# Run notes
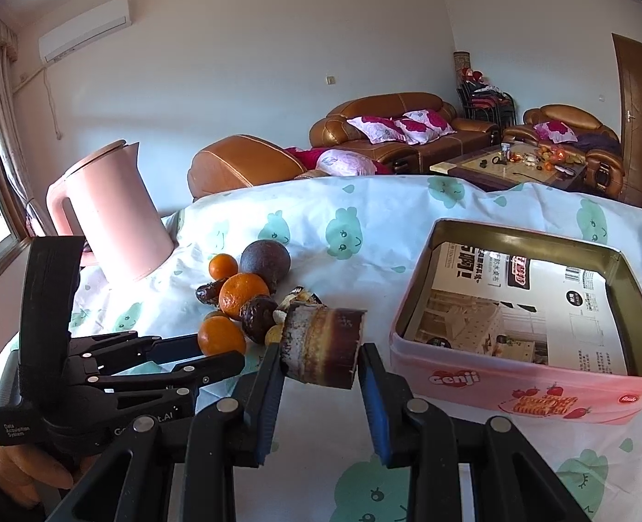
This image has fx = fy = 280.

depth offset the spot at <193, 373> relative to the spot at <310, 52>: -2.092 m.
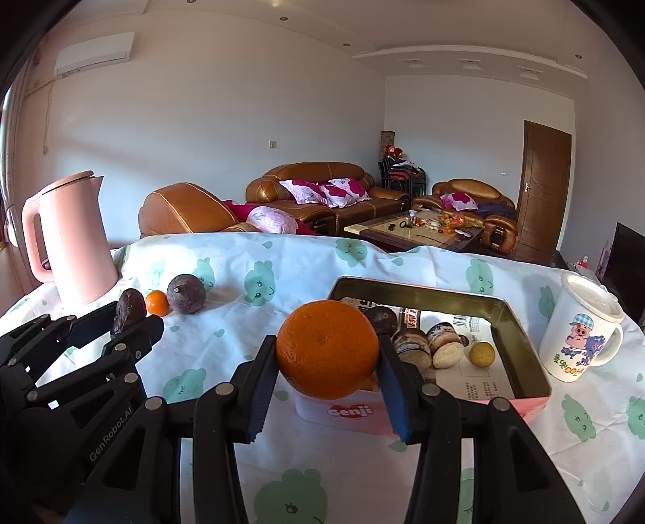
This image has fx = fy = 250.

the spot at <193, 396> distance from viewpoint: 0.171 m.
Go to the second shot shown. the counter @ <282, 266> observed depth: 0.310 m.
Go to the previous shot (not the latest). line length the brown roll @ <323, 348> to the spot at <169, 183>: 2.419 m.
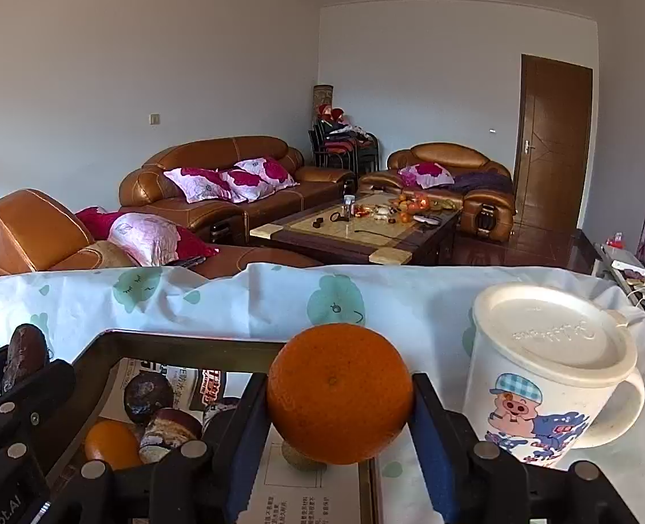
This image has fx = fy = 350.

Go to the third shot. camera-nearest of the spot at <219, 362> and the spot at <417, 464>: The spot at <417, 464>.
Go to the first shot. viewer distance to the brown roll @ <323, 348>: 0.105 m.
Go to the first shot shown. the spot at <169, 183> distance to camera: 2.052 m.
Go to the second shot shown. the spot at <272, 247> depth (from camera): 0.321 m.
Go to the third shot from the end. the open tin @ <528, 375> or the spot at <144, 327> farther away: The spot at <144, 327>.
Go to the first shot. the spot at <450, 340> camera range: 0.187 m.
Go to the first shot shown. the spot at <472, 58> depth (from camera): 3.039 m.
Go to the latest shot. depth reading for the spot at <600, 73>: 2.693 m.
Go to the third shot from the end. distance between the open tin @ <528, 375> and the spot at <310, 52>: 3.012 m.
